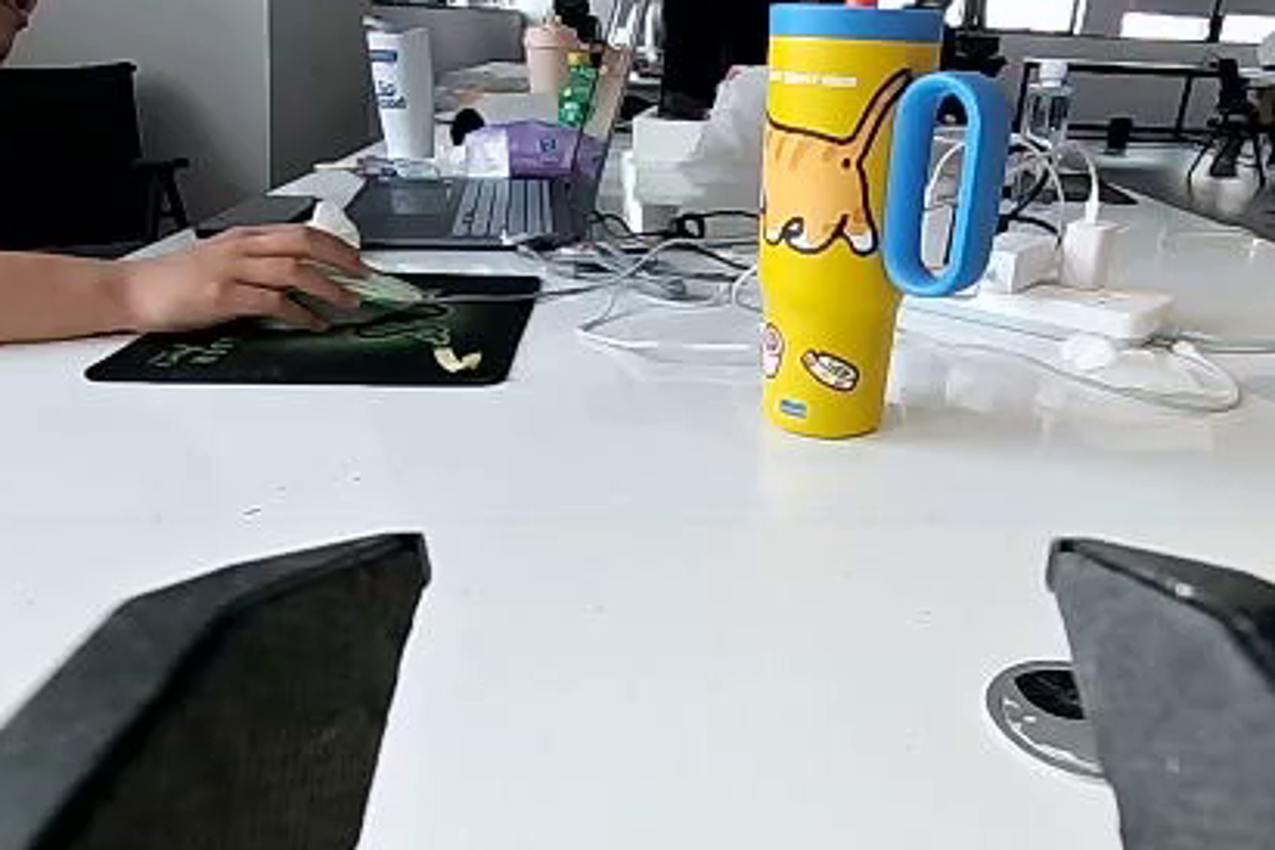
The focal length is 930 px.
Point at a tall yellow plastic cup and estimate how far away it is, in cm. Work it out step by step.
Pixel: (854, 88)
Edge pixels: (871, 429), (892, 11)
Apparent size = sqrt((892 - 871)^2 + (429 - 11)^2) = 419 px
True size ≈ 20.4 cm
Distance from the camera = focal length * true size / apparent size = 930 * 20.4 / 419 = 45.3 cm
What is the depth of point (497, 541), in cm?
39.2
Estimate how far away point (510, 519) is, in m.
0.410
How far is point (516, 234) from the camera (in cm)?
90.1
